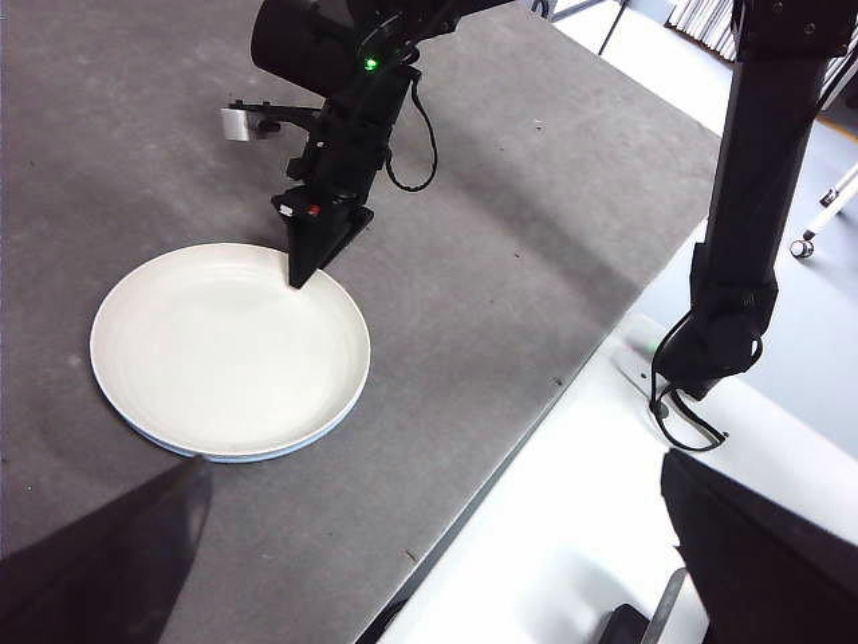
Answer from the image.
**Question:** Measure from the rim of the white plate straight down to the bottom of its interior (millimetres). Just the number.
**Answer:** 16

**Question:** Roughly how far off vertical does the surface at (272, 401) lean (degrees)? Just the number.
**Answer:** 89

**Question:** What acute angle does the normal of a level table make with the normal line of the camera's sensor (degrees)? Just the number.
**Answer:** 40

